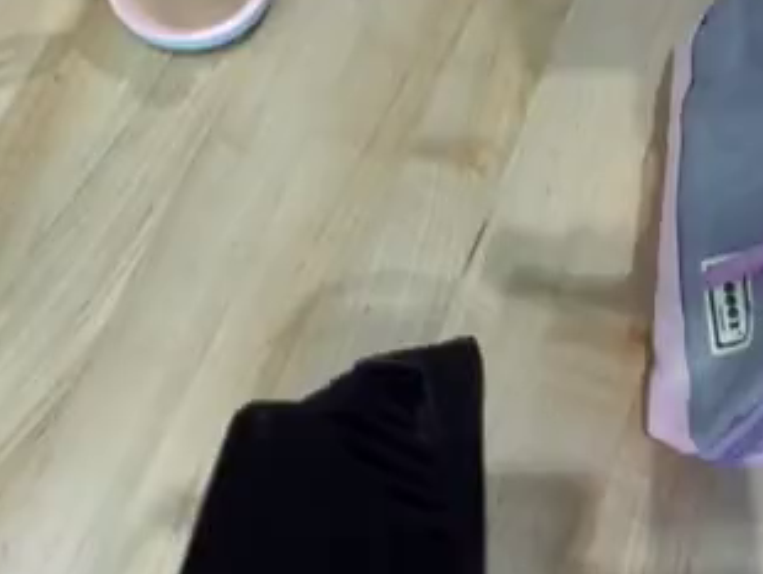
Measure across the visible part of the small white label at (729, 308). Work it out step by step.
True size ≈ 2.7 cm
Opposite edges: (729, 282), (729, 353)
Size in pixels = 353 - 282 = 71 px
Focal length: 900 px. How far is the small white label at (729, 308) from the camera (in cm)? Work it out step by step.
Depth = focal length · true size / size in pixels = 900 · 2.7 / 71 = 34.2 cm
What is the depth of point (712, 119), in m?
0.386
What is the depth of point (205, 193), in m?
0.415
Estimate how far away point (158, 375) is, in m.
0.388
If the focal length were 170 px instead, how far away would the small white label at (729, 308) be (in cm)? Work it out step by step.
Depth = focal length · true size / size in pixels = 170 · 2.7 / 71 = 6.5 cm
